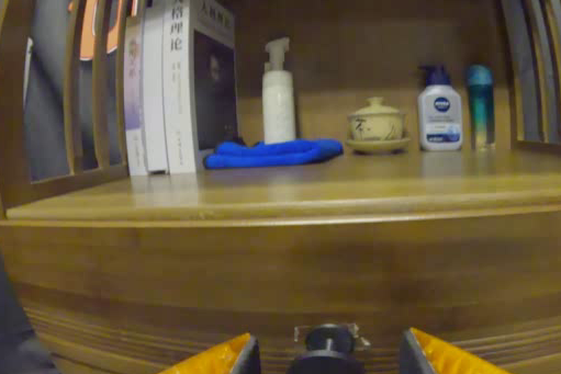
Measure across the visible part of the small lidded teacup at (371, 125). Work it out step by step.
True size ~ 7.4 cm
Opposite edges: (348, 125), (404, 125)
Size in pixels = 404 - 348 = 56 px
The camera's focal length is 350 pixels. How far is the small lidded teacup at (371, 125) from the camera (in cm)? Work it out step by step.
Distance from the camera = focal length * true size / size in pixels = 350 * 7.4 / 56 = 46.2 cm
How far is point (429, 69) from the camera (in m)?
0.472
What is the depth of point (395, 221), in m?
0.170
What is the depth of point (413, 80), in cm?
50.9
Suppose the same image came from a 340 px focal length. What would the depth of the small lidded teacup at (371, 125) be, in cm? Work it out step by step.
Distance from the camera = focal length * true size / size in pixels = 340 * 7.4 / 56 = 44.9 cm
